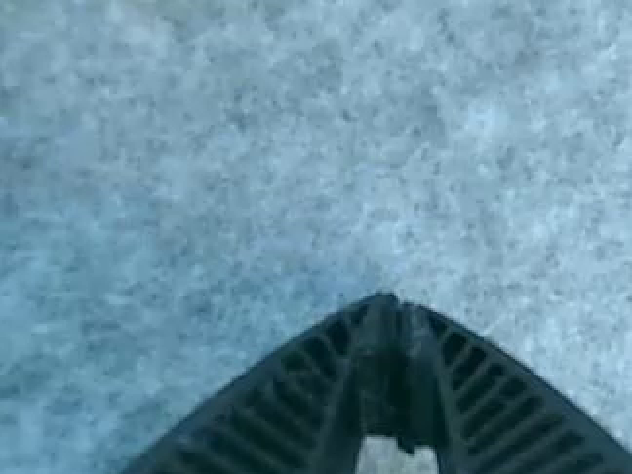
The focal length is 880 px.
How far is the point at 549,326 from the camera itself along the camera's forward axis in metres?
0.129

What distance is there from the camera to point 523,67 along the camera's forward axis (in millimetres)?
127

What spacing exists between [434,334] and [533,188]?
3.0 centimetres

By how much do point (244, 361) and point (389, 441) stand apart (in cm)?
2.3

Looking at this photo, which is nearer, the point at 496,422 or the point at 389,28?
the point at 496,422

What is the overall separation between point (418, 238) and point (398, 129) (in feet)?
0.054

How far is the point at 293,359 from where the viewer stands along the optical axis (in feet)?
0.366

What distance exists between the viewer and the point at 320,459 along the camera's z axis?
0.316 feet

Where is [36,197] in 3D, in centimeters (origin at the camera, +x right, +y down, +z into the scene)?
(-3.8, -0.6, 13.0)

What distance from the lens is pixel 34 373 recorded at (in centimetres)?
13.1

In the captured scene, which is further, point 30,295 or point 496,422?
point 30,295

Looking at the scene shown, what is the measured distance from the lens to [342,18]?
0.128 metres

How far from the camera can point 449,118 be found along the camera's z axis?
0.420 ft

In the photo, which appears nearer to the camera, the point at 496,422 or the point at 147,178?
the point at 496,422

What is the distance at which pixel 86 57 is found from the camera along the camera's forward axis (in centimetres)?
12.9

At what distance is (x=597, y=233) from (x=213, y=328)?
5.7cm

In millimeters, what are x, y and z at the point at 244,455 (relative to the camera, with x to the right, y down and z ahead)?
(-7, 23, 98)

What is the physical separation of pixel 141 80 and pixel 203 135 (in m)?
0.012

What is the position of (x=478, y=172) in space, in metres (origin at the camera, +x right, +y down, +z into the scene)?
(0.024, -0.009, 0.128)

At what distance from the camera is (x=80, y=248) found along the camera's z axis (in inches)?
5.13
